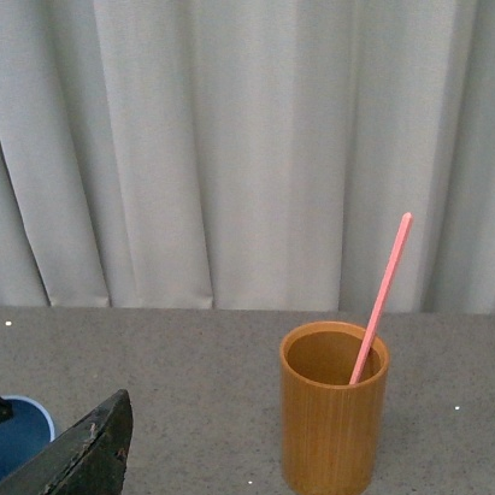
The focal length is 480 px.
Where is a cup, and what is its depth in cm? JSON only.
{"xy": [331, 416], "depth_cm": 34.4}
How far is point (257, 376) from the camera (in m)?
0.534
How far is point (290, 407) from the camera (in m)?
0.363
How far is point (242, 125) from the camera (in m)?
0.544
